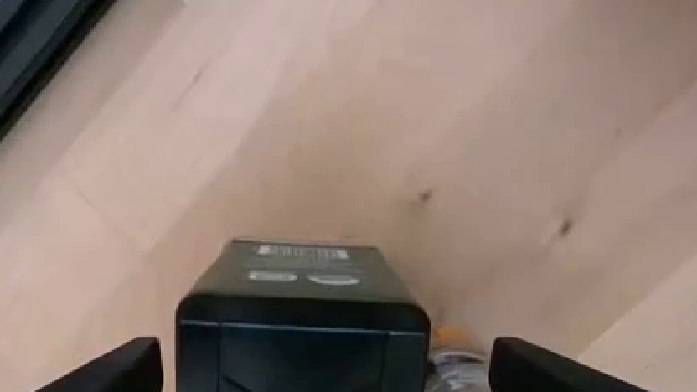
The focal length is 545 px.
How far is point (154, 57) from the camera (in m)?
0.184
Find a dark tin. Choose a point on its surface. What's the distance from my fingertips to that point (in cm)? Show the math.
Where the fingertips would meet: at (324, 369), depth: about 11.0 cm
Dark tin: at (302, 358), depth: about 11.7 cm
Forward = object depth - fingertip depth = 11.7 - 11.0 = 0.7 cm
Right of the fingertips: about -0.4 cm
Down from the fingertips: about -0.1 cm
Distance = sqrt(forward^2 + right^2 + down^2) = sqrt(0.7^2 + (-0.4)^2 + (-0.1)^2) = 0.8 cm
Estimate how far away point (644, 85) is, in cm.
17.8
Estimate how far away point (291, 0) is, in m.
0.178
